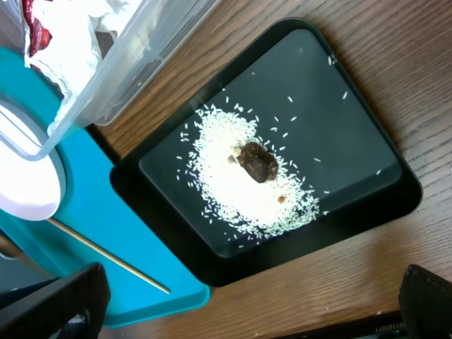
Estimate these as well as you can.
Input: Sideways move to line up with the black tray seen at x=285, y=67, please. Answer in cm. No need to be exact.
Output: Around 3 cm to the right.
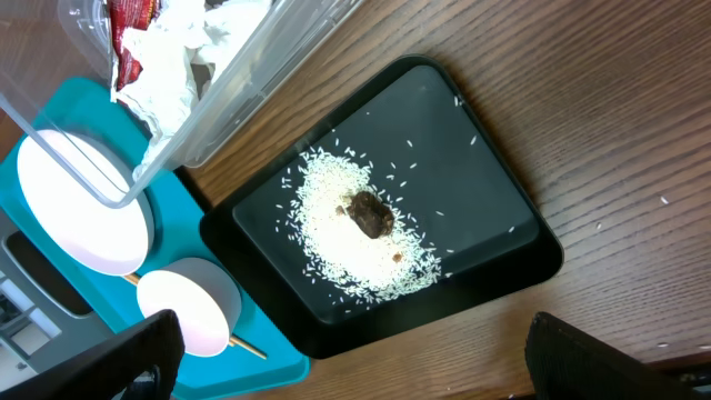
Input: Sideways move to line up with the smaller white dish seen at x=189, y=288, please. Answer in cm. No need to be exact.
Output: Around 17 cm to the left.
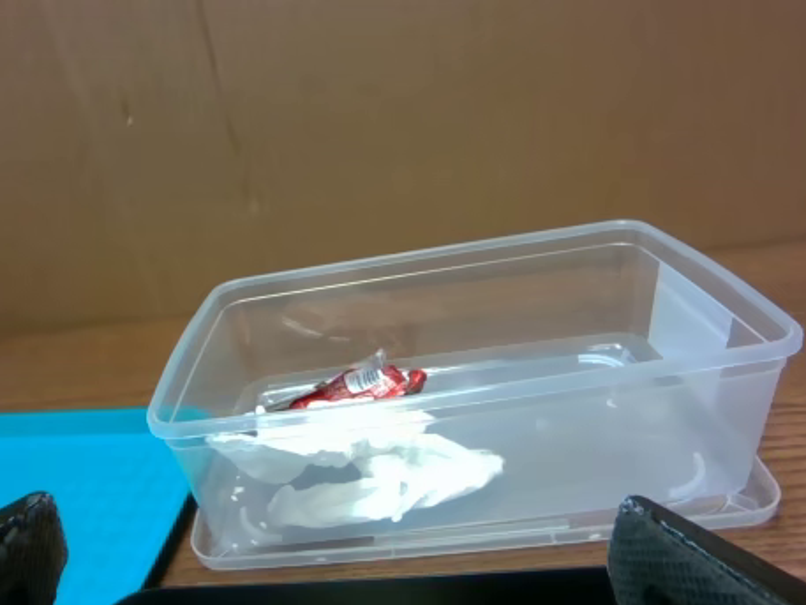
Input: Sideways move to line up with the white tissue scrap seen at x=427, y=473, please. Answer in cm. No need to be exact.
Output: Around 5 cm to the right.
